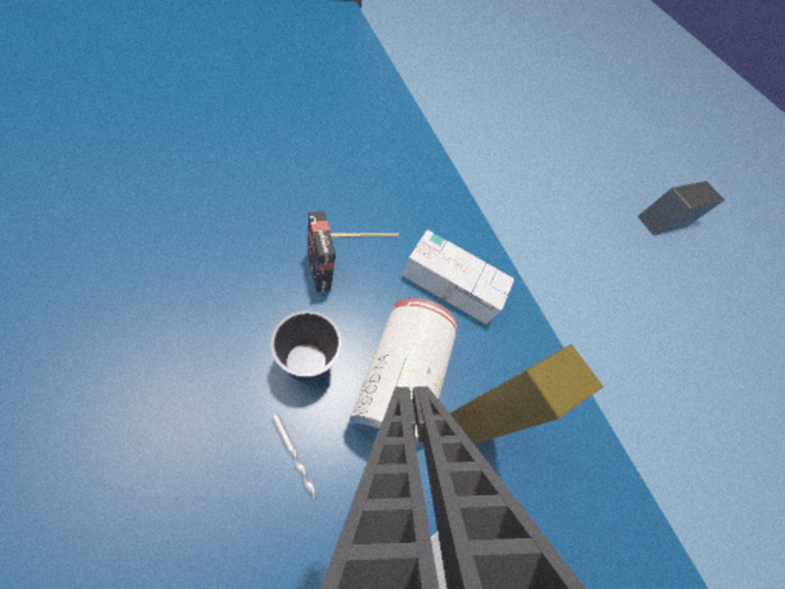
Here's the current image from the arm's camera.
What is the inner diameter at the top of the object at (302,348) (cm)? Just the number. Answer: 5
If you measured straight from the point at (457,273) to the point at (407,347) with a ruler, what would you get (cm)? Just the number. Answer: 12
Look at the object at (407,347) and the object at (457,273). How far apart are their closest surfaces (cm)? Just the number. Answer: 4
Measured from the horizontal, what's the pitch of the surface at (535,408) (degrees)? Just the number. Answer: 90
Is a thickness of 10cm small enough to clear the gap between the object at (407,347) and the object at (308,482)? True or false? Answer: False.
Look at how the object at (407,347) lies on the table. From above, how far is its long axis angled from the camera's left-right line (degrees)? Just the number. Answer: 71
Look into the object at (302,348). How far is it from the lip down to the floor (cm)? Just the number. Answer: 5
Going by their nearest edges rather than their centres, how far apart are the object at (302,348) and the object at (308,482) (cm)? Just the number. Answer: 3
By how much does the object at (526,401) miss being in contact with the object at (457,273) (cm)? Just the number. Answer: 9
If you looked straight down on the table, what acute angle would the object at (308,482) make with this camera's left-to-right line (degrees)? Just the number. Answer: 57
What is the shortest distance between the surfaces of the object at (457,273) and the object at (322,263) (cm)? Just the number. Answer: 8
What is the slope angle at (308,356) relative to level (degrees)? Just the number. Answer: 0
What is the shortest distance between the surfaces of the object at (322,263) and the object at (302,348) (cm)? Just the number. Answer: 5
